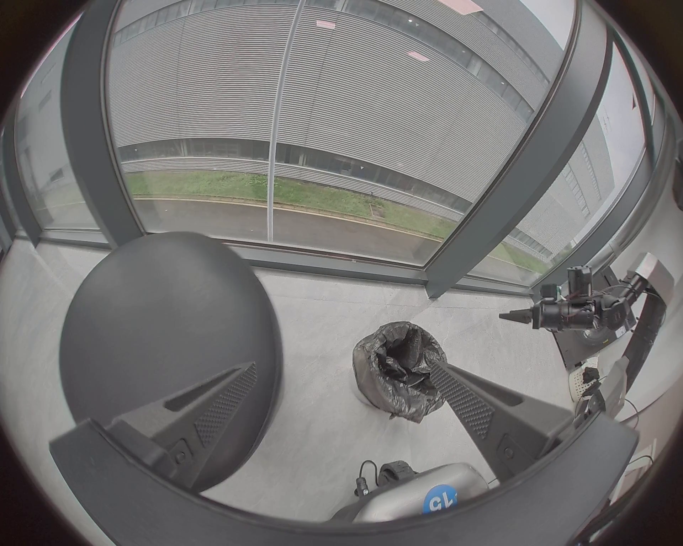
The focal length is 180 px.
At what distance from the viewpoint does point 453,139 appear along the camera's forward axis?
1.367 feet

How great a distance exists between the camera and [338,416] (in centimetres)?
45.3

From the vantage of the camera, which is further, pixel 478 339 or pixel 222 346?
pixel 478 339

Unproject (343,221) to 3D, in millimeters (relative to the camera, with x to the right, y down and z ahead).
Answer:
(5, -194, 667)

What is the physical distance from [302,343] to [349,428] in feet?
0.991

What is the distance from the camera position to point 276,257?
685mm

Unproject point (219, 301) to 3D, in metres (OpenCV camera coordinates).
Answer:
(-0.117, 0.026, 0.155)

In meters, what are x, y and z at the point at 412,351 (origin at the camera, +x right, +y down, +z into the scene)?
(0.184, 0.202, 0.439)

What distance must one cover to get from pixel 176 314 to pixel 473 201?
0.873 m

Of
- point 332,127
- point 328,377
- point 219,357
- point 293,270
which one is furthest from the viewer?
point 293,270

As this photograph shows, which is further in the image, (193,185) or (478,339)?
(478,339)

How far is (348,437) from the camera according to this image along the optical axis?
0.422 m

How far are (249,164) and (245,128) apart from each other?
0.109 meters

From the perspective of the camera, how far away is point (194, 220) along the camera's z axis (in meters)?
0.570

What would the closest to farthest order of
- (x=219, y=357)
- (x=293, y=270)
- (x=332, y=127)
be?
(x=219, y=357) < (x=332, y=127) < (x=293, y=270)

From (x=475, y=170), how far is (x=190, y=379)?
0.827m

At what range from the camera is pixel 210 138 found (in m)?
0.370

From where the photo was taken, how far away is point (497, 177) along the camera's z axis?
19.23 inches

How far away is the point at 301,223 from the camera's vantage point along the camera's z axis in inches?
25.79

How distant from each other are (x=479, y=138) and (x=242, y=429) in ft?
2.637

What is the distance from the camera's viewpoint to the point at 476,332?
0.813 meters

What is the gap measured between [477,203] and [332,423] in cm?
90.5

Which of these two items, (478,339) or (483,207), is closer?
(483,207)
